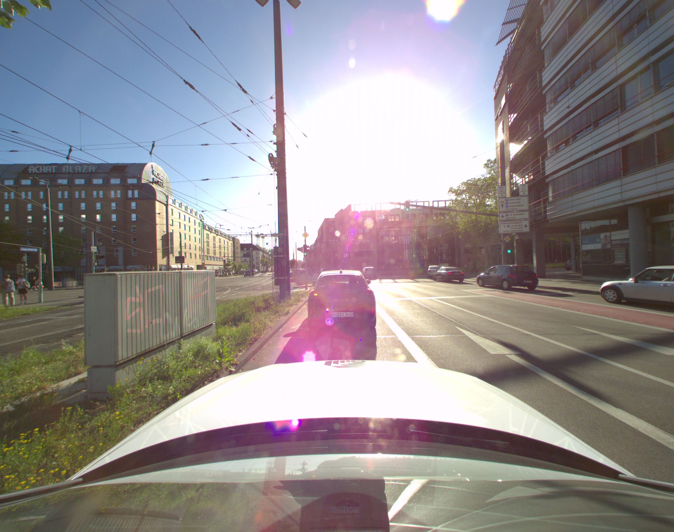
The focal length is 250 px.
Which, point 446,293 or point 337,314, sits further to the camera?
point 446,293

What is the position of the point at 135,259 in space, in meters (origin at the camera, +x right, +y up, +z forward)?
(-48.64, 1.28, 59.38)

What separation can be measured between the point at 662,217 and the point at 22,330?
87.8ft

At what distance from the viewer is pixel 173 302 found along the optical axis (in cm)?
395

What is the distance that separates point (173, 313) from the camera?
3.94m

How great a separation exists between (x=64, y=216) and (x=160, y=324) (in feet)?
274

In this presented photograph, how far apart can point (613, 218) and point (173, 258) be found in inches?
3202

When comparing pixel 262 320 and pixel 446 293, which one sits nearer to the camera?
pixel 262 320

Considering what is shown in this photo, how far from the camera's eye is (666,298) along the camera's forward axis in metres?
7.91

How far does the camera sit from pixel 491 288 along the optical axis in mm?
15621

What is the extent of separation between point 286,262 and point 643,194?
57.3ft

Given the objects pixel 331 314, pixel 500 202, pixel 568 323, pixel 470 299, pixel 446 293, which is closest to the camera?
pixel 331 314

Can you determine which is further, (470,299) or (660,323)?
(470,299)

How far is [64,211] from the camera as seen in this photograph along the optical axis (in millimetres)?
58651

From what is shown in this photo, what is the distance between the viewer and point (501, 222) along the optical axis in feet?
66.4

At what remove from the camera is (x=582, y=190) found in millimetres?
15489

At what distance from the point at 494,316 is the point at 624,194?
12.8m

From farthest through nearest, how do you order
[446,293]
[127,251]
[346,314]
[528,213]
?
[127,251]
[528,213]
[446,293]
[346,314]

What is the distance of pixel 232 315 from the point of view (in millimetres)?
7402

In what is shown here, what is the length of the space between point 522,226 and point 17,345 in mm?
26639

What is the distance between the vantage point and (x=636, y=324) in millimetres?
6105

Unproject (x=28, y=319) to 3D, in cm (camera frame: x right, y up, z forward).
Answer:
(-1298, -224, 1046)

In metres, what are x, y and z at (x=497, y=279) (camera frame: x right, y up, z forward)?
(9.72, -0.92, 15.78)
